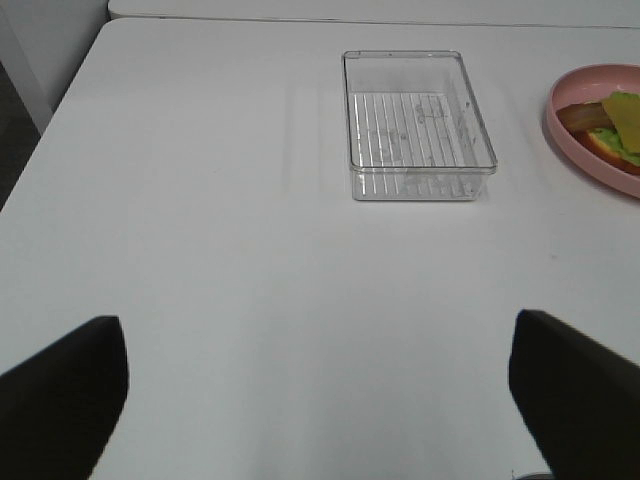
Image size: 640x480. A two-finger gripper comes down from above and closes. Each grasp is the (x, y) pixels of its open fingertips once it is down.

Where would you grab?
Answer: [[440, 119], [492, 126]]

